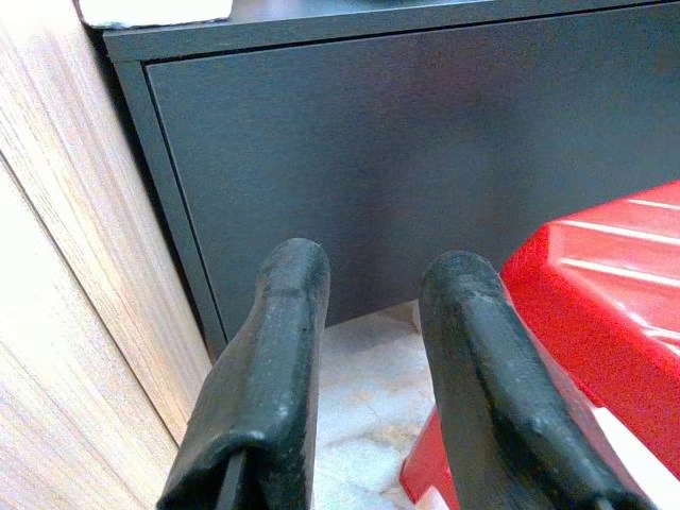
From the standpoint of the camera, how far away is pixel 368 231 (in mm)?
468

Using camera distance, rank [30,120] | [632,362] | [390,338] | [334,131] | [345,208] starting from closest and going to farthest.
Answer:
1. [30,120]
2. [632,362]
3. [334,131]
4. [345,208]
5. [390,338]

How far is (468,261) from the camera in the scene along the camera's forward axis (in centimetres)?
9.2

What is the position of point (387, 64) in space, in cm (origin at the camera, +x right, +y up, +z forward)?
(3.8, 15.6, 36.3)

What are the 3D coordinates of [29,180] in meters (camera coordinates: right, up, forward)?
(-0.113, 0.026, 0.157)

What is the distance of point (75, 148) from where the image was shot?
192 mm

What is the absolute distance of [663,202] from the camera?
0.347m

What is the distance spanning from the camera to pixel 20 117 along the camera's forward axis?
0.150 m

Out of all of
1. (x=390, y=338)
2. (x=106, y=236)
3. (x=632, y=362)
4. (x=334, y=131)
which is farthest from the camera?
(x=390, y=338)

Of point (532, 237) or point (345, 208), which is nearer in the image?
point (532, 237)

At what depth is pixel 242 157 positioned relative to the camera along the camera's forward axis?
14.39 inches

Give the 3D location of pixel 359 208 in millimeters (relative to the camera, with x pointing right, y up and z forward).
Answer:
(18, 44, 445)

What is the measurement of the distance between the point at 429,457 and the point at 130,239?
1.376 ft

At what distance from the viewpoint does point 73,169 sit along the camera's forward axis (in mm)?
183

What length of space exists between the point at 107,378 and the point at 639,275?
32.3 centimetres

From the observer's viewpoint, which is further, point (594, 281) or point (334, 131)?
point (334, 131)

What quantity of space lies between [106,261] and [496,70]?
1.217 feet

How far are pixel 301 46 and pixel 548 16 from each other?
23.7cm

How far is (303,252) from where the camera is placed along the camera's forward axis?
0.319 ft

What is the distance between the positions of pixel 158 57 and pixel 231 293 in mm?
232

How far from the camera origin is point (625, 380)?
25.3 centimetres

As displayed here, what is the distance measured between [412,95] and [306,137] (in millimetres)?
104

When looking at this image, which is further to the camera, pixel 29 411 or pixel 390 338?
pixel 390 338
